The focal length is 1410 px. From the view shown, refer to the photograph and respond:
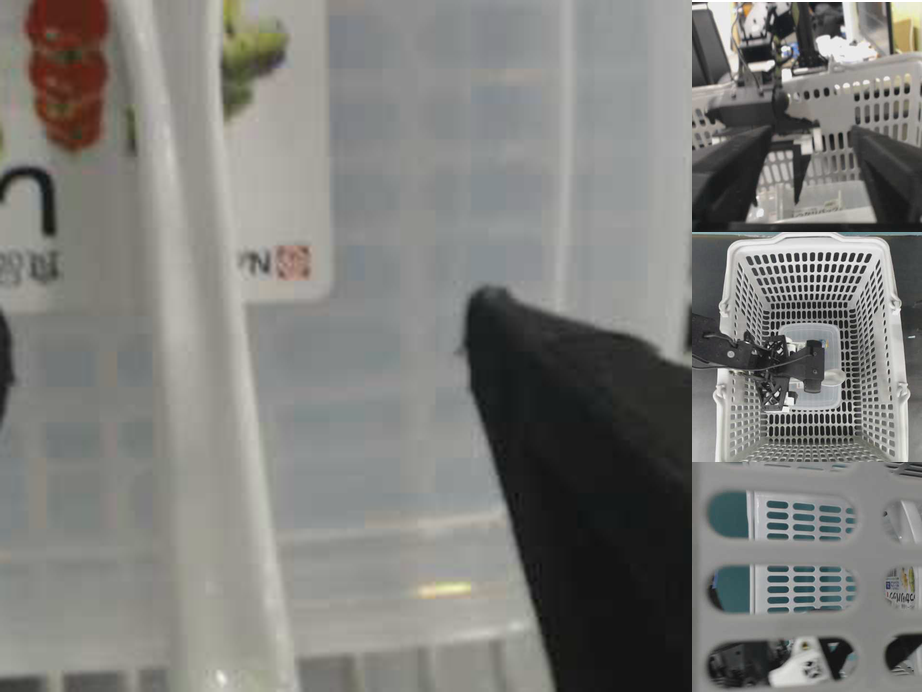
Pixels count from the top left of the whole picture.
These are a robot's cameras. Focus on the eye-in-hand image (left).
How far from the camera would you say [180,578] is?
0.587 ft

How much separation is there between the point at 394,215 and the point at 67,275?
4.3cm

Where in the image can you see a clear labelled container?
[473, 38]

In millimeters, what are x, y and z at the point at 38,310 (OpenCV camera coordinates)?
(-40, -5, 181)

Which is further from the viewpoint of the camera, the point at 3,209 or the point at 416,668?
the point at 416,668

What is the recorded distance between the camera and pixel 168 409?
17.7cm

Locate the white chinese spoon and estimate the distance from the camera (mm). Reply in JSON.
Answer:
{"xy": [178, 82], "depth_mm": 174}

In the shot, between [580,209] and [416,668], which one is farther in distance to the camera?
[416,668]

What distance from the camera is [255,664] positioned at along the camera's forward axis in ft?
0.59

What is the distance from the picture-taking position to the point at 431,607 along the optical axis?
7.69 inches

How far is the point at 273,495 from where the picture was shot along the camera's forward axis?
0.19 meters

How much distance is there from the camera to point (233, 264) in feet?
0.59

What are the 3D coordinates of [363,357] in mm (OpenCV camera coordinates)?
(2, 1, 188)

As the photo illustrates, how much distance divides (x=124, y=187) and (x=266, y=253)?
0.02 m

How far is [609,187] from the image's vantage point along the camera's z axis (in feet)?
0.61

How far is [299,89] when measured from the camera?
0.18 meters

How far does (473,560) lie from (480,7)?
74 mm
